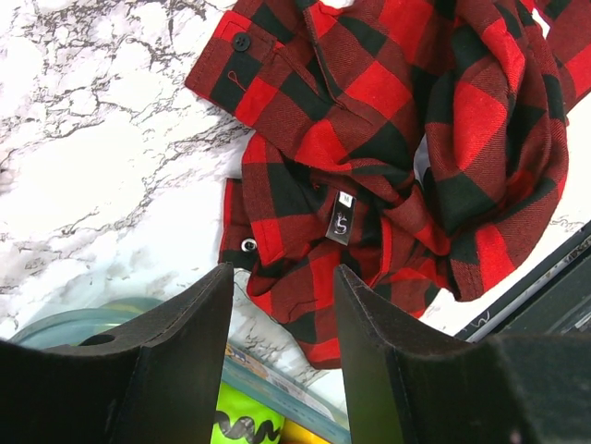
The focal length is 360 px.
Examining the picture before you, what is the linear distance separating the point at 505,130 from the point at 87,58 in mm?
259

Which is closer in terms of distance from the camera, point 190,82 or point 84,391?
point 84,391

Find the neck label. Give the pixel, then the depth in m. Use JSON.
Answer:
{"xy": [341, 221], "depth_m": 0.246}

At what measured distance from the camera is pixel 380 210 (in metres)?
0.245

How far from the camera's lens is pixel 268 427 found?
0.267m

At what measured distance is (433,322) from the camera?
36.0 centimetres

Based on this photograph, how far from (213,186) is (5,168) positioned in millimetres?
140

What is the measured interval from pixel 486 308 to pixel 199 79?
1.124 ft

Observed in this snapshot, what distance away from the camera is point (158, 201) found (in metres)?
0.270

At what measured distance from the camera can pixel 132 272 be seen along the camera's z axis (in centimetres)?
28.4

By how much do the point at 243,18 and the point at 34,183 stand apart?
0.603ft

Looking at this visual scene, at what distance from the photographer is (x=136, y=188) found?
264mm

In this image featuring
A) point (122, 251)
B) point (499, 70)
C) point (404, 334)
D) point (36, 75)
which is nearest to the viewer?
point (404, 334)

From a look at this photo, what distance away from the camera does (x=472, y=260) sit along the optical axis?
0.670 ft

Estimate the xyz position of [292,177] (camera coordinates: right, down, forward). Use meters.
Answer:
(-0.004, -0.032, 0.238)

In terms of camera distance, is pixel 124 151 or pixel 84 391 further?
pixel 124 151

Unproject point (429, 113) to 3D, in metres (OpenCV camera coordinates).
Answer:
(0.079, -0.067, 0.214)

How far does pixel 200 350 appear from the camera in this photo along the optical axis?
0.100 meters
